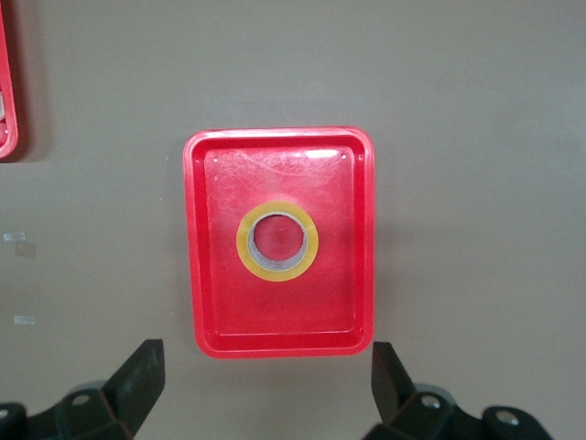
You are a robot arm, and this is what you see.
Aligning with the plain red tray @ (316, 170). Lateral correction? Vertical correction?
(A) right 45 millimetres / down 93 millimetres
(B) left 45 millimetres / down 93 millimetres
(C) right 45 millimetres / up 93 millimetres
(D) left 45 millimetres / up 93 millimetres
(C) right 45 millimetres / up 93 millimetres
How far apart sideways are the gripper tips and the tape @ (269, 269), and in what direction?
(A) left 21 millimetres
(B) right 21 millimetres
(A) left 21 millimetres
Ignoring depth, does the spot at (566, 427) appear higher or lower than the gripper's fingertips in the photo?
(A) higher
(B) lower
(B) lower
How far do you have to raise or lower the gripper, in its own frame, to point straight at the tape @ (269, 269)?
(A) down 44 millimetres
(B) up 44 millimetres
(A) down 44 millimetres
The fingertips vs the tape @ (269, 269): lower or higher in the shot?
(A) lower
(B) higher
(A) lower
